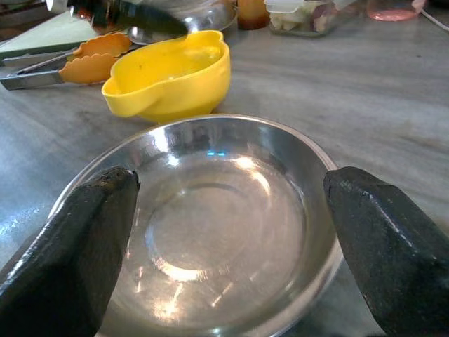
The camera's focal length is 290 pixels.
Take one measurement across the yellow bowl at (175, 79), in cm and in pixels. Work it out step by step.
Physical span: about 10.6 cm
Edges: (104, 97), (229, 66)
Span in pixels = sqrt((229 - 104)^2 + (97 - 66)^2) = 129 px
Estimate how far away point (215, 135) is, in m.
0.209
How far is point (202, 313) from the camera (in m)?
0.134
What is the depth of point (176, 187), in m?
0.203
